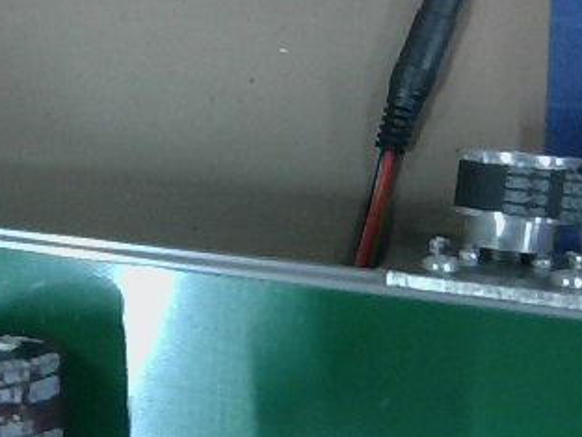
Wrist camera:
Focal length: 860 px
The Euclidean distance from the surface at x=105, y=125 to the surface at x=443, y=339 measures 5.1 inches.
In camera coordinates, the surface at x=142, y=279 has a depth of 7.1 inches.
The depth at the surface at x=32, y=359 is 6.8 inches.
The surface at x=536, y=330 and the surface at x=32, y=359 are 3.9 inches apart.
The estimated depth of the surface at x=525, y=356 from the camera is 6.4 inches.
Of the two, the surface at x=536, y=330 and the surface at x=246, y=134, the one nearest the camera is the surface at x=536, y=330.
The camera sees the surface at x=443, y=339 at a depth of 6.6 inches.
